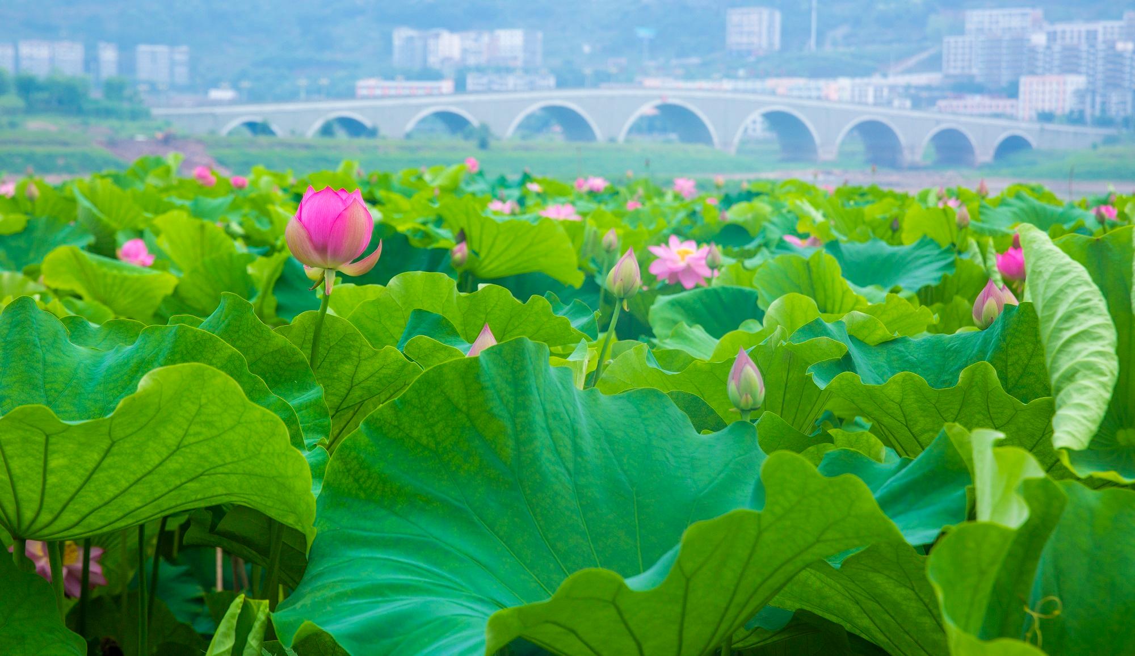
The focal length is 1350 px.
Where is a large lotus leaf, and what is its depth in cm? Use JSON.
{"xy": [1075, 346], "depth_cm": 183.3}
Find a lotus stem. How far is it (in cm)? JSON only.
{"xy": [57, 574], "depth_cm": 185.5}
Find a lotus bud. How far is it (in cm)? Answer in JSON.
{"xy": [332, 232], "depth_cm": 188.1}
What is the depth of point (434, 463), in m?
1.839
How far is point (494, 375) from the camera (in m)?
1.841
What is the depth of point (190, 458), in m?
1.835
